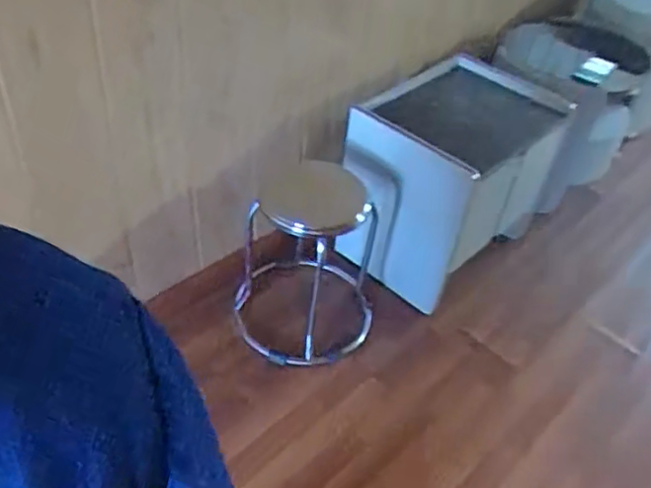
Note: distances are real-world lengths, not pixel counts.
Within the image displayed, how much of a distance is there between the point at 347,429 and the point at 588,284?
33.56 inches

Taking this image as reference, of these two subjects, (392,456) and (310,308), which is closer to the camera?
(392,456)

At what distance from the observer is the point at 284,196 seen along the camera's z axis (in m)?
1.508

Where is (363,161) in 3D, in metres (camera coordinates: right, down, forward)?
(0.093, -0.206, 1.586)

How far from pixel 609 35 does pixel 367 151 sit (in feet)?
3.492

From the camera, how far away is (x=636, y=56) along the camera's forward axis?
2.197 meters

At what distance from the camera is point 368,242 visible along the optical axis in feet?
5.744

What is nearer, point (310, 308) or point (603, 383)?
point (603, 383)

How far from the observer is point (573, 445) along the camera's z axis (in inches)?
56.74

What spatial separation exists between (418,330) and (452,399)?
230 mm

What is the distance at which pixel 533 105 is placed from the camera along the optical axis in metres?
1.606

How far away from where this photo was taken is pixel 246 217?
162.5 centimetres

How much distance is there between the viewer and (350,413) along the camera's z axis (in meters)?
1.539

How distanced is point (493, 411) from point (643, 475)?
32.9 cm

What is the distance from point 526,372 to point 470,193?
0.482 meters

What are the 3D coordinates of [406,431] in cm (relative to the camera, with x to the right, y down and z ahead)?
(19.0, 44.0, 149.9)

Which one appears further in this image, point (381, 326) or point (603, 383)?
point (381, 326)

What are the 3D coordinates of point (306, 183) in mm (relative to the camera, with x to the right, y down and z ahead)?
(-44, -141, 1469)

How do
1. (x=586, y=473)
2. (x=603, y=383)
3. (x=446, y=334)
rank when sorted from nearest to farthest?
1. (x=586, y=473)
2. (x=603, y=383)
3. (x=446, y=334)

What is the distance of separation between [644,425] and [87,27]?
1427 mm

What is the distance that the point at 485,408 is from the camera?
1.532m

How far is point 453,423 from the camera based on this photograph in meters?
1.506

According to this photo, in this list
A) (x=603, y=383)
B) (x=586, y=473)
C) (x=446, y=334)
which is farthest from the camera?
(x=446, y=334)
